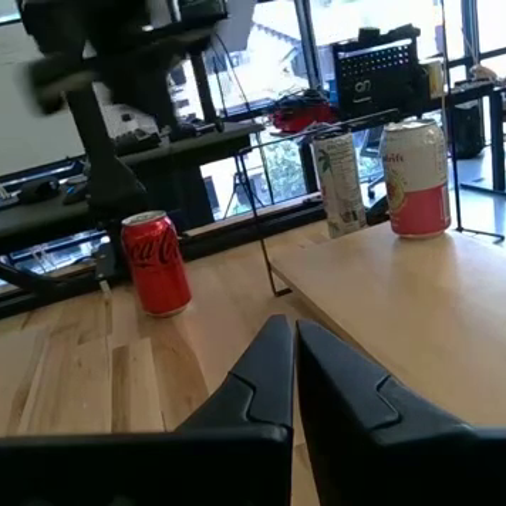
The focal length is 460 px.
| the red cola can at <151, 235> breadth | 6.1cm |
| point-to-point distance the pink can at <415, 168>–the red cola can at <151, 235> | 30.2cm |
